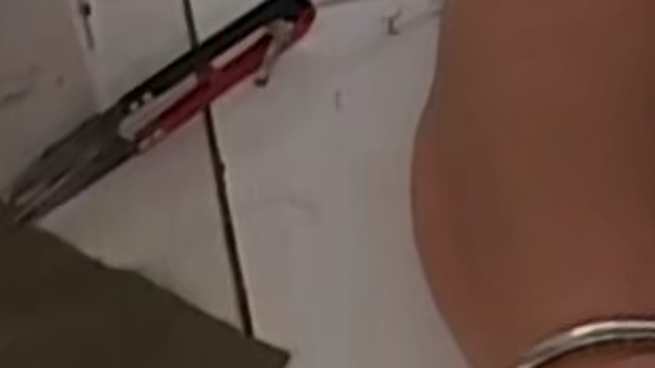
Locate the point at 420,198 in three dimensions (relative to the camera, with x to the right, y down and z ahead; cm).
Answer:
(2.4, 0.4, 35.0)

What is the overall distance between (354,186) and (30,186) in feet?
0.29

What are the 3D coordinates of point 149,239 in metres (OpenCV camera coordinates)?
(-0.048, 0.015, 0.362)

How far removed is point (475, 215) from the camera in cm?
35.0

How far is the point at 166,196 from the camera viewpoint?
0.37m

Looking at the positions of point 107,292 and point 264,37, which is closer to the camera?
point 107,292

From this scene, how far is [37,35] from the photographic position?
33.3 centimetres

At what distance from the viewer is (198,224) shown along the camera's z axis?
0.36 meters

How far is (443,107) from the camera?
1.137 feet

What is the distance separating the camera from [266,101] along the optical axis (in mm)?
395

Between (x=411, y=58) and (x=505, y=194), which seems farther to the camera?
(x=411, y=58)

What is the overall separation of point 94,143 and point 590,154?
136mm

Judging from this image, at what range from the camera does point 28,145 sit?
14.22 inches

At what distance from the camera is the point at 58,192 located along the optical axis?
1.212ft

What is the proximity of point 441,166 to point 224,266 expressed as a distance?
64 millimetres

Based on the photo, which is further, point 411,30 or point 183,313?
point 411,30

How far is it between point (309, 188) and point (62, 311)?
2.93 inches

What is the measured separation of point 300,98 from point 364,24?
1.36 inches

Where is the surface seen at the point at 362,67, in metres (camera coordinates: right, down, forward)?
(0.011, -0.036, 0.405)

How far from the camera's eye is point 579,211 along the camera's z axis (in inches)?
13.58

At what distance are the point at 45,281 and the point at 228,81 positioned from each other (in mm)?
82
